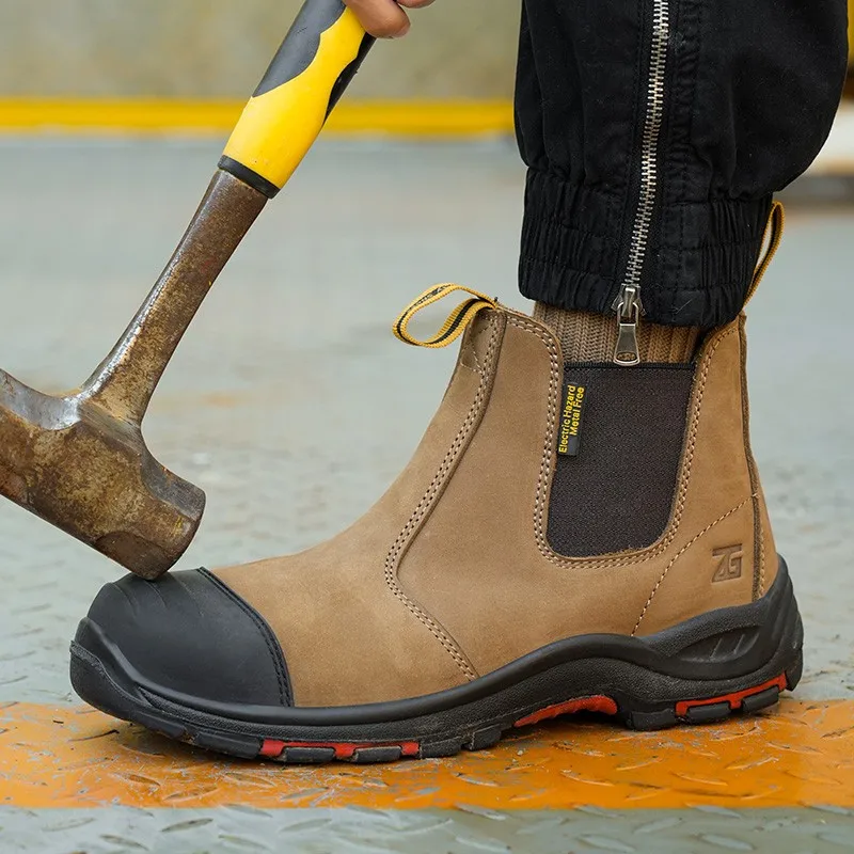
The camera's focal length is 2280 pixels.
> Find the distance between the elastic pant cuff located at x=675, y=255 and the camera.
93.1 centimetres
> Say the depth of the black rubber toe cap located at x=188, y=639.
92.2 centimetres
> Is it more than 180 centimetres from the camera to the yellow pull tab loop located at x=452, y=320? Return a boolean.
False
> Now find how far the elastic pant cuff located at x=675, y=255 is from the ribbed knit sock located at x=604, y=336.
5.0 centimetres
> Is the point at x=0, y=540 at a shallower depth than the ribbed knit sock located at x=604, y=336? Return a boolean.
False
